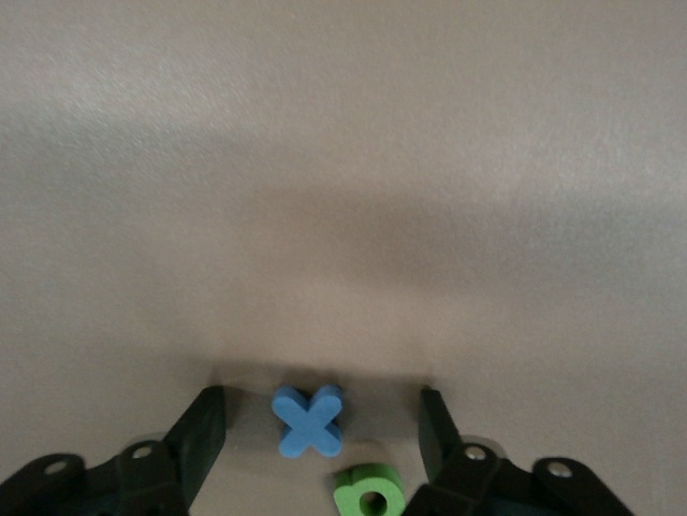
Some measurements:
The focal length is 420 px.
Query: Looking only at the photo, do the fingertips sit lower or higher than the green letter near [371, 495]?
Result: higher
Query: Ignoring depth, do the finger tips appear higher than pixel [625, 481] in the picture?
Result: yes
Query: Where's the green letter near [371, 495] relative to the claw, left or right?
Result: right
